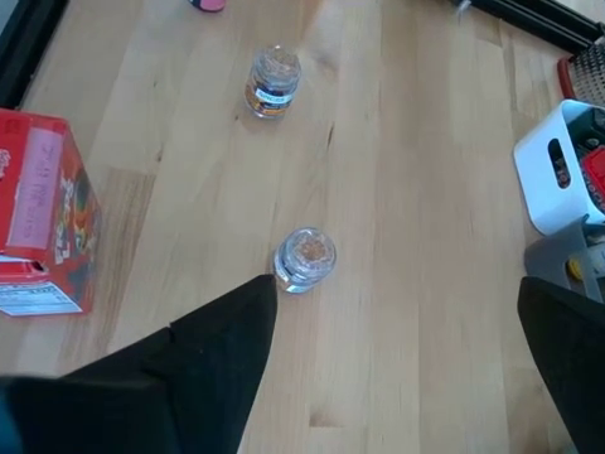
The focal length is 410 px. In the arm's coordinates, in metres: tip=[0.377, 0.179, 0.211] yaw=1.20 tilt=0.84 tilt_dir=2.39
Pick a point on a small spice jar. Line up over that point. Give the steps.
Small spice jar: pixel (304, 256)
Going straight down, the gripper lands at: (259, 362)
Offset right in the image: about 0.015 m
Offset up in the image: about 0.066 m
Image right, in the arm's axes = (cos(yaw), sin(yaw)) = (cos(1.20), sin(1.20)) = (0.362, 0.932)
Image up, in the arm's axes = (-sin(yaw), cos(yaw)) = (-0.932, 0.362)
Move = offset right * image right + offset up * image up = 0.015 * (0.362, 0.932) + 0.066 * (-0.932, 0.362) = (-0.056, 0.038) m
New position = tip + move = (0.377, 0.179) + (-0.056, 0.038) = (0.321, 0.217) m
Length of the move = sqrt((-0.056)^2 + 0.038^2) = 0.068 m
Lined up already (within 0.02 m)? 0.068 >= 0.02, so no
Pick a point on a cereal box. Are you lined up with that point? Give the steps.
Cereal box: pixel (19, 208)
Going straight down, the gripper lands at: (259, 362)
Offset right in the image: about -0.123 m
Offset up in the image: about 0.044 m
Image right, in the arm's axes = (cos(yaw), sin(yaw)) = (cos(1.20), sin(1.20)) = (0.362, 0.932)
Image up, in the arm's axes = (-sin(yaw), cos(yaw)) = (-0.932, 0.362)
Move = offset right * image right + offset up * image up = -0.123 * (0.362, 0.932) + 0.044 * (-0.932, 0.362) = (-0.086, -0.099) m
New position = tip + move = (0.377, 0.179) + (-0.086, -0.099) = (0.291, 0.080) m
Length of the move = sqrt((-0.086)^2 + (-0.099)^2) = 0.131 m
Lined up (within 0.02 m)? 0.131 >= 0.02, so no
